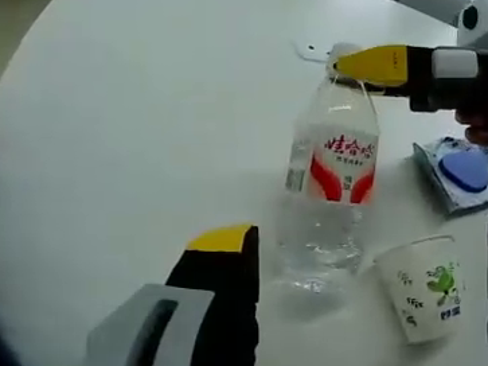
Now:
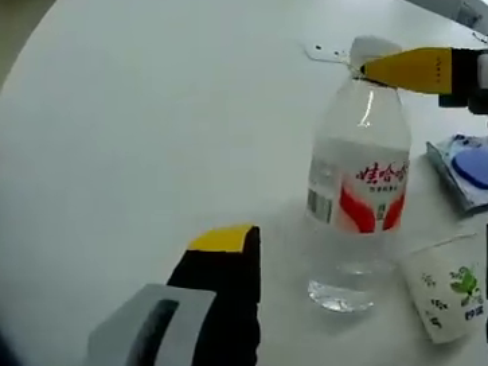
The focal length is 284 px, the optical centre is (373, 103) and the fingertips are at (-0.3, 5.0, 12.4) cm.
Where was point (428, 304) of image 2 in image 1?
[404, 303]
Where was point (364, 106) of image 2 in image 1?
[342, 101]
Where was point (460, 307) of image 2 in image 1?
[436, 306]
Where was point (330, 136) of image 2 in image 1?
[308, 123]
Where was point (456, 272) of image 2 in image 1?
[433, 271]
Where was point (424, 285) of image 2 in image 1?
[400, 284]
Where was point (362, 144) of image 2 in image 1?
[334, 125]
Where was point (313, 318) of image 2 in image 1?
[291, 311]
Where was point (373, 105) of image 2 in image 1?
[350, 100]
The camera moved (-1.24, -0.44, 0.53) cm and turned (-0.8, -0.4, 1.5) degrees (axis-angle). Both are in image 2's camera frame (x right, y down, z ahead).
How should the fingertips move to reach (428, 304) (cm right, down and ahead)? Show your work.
Match in image 1: (404, 303)
Lens distortion: too large to triangulate
Estimated depth: about 17.0 cm
Right of the camera: about 4.1 cm
Down from the camera: about 15.0 cm
Offset = (right, down, depth) - fingertips = (4.1, 15.0, 17.0) - (-0.3, 5.0, 12.4) = (4.4, 10.0, 4.6) cm
Is that point where the fingertips would close? no
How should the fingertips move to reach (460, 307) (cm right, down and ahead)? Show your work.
Match in image 1: (436, 306)
Lens distortion: too large to triangulate
Estimated depth: about 15.9 cm
Right of the camera: about 6.3 cm
Down from the camera: about 14.7 cm
Offset = (right, down, depth) - fingertips = (6.3, 14.7, 15.9) - (-0.3, 5.0, 12.4) = (6.6, 9.7, 3.5) cm
Is that point where the fingertips would close? no
